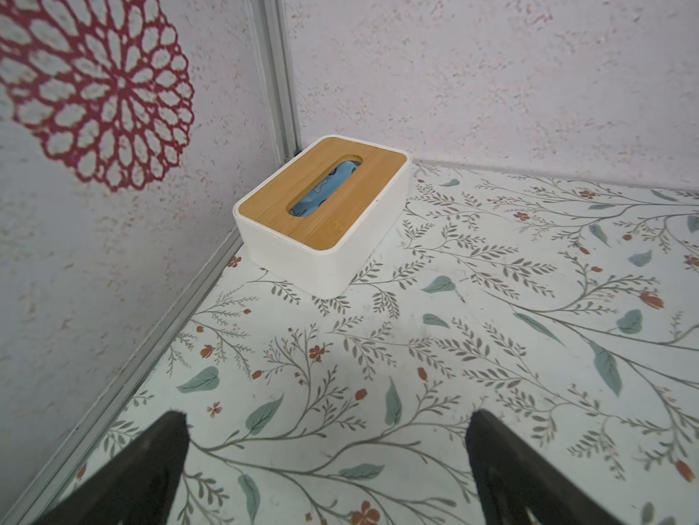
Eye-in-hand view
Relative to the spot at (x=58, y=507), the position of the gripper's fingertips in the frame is higher.
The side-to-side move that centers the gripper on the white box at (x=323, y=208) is 13 millimetres to the left.
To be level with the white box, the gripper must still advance 205 millimetres.
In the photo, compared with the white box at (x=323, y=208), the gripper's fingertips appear lower.
